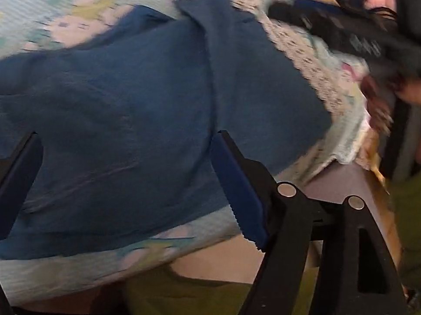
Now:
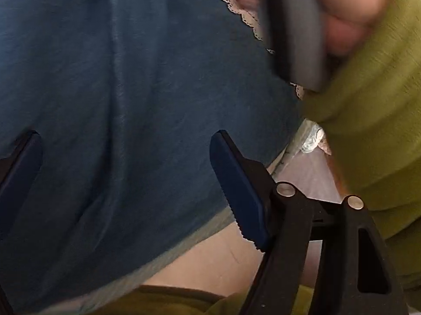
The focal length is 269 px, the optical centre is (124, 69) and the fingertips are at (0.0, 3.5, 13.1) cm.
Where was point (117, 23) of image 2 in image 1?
[213, 60]
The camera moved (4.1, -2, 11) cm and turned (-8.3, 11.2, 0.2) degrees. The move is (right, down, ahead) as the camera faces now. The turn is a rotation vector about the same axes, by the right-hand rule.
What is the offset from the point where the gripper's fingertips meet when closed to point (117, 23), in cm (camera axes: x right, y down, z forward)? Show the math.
Same point in image 1: (213, 60)
Lens distortion: too large to triangulate
Depth by eye: about 17.0 cm
Right of the camera = (x - centre x) * depth / focal length = (117 - 124) * 17.0 / 269 = -0.4 cm
Down from the camera = (y - centre y) * depth / focal length = (23 - 69) * 17.0 / 269 = -2.9 cm
From the fingertips = (right, down, depth) - fingertips = (-0.4, -2.9, 17.0) - (0.0, 3.5, 13.1) = (-0.4, -6.4, 3.9) cm
Would the fingertips close on that exact spot? no
